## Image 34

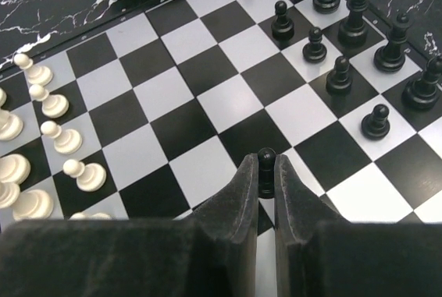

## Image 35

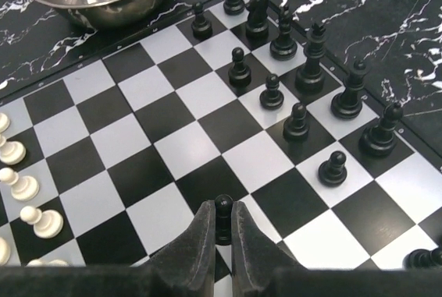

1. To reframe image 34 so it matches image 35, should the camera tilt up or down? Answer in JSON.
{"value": "up"}
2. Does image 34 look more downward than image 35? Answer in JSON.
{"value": "yes"}
